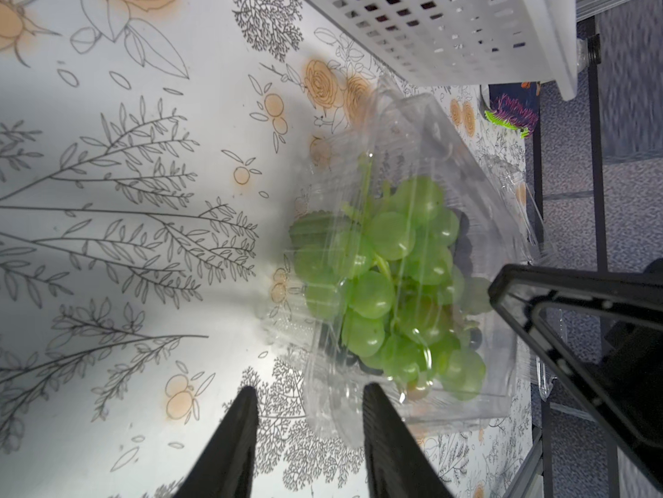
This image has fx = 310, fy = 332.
Operator: Which way is the white basket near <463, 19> from the fingertips, left or right, and how far?
Robot: Right: 7.9 cm.
Operator: Which way is the leaf near <161, 57> from the fingertips, left or right, and how far?
Robot: Left: 5.8 cm.
Operator: How deep is the white basket relative to the fingertips, in the gripper's pointing direction?
Robot: 11.8 cm.
Operator: if the hand moves 5 cm straight ahead, does it still fall short of the leaf near <161, 57>
(Y/N)
Robot: Y.
